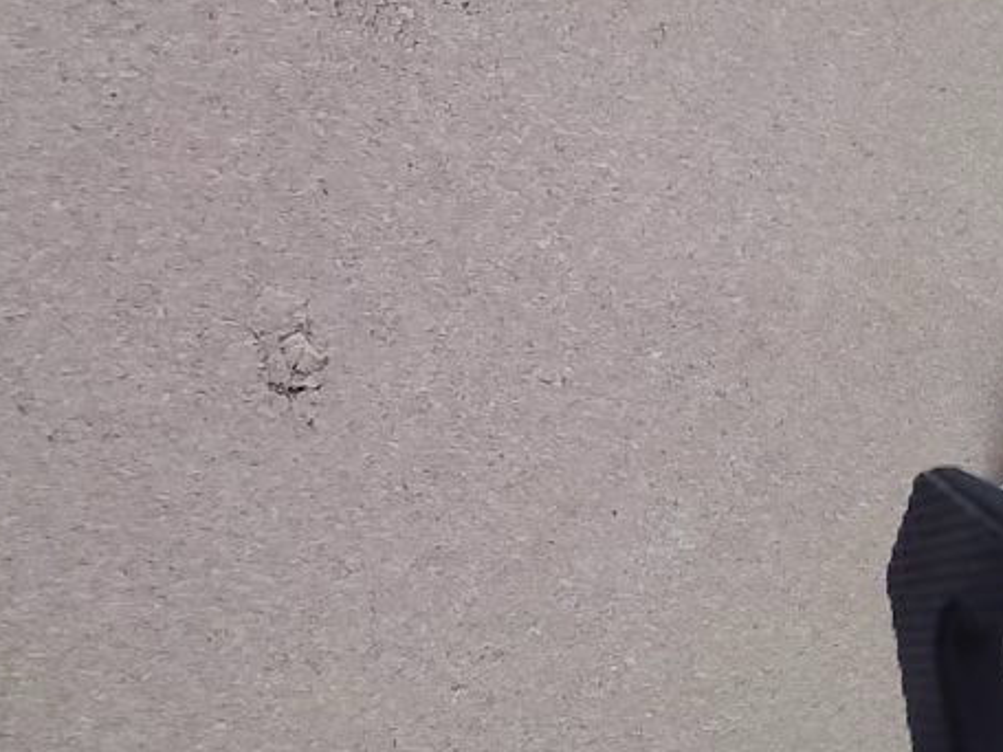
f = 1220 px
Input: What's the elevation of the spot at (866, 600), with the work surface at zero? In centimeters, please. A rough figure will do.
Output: 0
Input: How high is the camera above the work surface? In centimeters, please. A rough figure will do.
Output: 21
